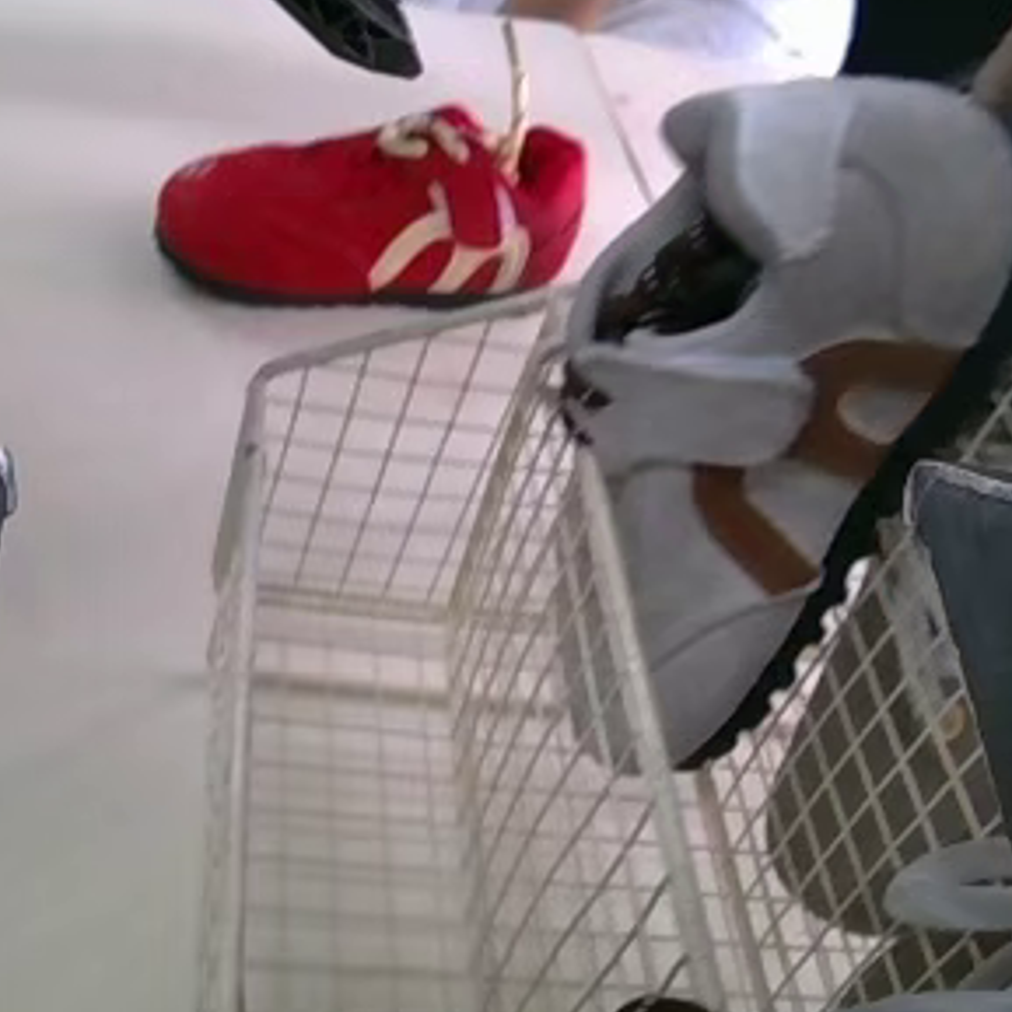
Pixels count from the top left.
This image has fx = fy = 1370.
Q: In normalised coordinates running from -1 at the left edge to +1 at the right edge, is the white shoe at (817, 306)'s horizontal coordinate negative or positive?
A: positive
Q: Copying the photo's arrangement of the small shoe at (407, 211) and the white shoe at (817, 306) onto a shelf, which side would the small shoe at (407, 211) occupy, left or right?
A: left
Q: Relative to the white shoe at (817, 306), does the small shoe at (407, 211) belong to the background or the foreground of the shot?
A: the background
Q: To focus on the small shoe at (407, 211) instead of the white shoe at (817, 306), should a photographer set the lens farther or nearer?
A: farther
